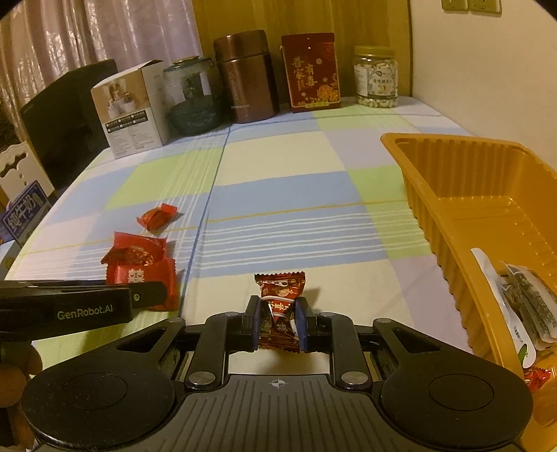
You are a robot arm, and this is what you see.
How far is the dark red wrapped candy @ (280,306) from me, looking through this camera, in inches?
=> 5.4 in
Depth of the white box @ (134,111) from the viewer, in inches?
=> 16.7 in
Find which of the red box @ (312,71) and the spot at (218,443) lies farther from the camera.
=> the red box @ (312,71)
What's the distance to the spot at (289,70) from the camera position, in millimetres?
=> 434 mm
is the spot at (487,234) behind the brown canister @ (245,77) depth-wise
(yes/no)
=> no
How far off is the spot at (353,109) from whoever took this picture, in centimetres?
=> 47.8 cm
